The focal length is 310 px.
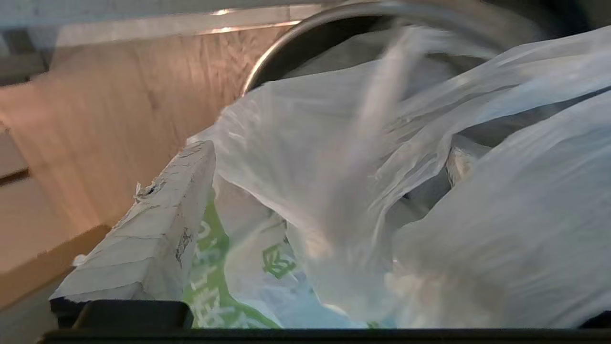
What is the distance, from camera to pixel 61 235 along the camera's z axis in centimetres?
239.8

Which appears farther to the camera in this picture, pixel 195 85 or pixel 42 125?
pixel 42 125

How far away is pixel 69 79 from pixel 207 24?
833 millimetres

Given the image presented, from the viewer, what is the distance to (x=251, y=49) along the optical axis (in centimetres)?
55.9

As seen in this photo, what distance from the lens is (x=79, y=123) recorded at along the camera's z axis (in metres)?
1.23

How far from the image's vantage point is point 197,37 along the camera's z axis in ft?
2.05

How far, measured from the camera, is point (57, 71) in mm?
1132

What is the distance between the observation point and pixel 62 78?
3.720 feet

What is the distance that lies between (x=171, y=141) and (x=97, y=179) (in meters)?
0.81

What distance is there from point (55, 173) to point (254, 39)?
192.2 centimetres

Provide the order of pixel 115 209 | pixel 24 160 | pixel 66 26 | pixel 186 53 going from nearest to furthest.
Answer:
1. pixel 186 53
2. pixel 66 26
3. pixel 115 209
4. pixel 24 160

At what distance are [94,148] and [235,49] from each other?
100.1 centimetres

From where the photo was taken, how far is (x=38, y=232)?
2304 millimetres

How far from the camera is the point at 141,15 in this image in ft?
2.32

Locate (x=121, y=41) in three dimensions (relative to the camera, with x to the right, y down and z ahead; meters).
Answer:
(-0.483, -0.349, 0.799)

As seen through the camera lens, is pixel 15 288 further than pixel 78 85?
Yes

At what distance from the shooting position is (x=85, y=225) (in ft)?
6.57

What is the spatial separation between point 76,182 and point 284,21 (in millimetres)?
1701

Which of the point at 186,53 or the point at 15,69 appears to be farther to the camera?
the point at 15,69

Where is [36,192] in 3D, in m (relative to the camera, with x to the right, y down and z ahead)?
(-1.977, 0.129, 2.251)

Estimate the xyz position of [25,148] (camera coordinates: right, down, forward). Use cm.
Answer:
(-185.0, -17.1, 201.7)

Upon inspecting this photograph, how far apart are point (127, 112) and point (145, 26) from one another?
32.8 centimetres

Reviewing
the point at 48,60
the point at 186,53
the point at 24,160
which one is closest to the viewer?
the point at 186,53
